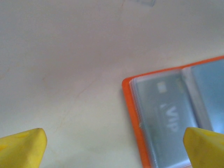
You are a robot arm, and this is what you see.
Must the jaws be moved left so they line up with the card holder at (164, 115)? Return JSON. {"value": false}
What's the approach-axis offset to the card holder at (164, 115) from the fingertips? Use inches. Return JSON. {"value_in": 2}
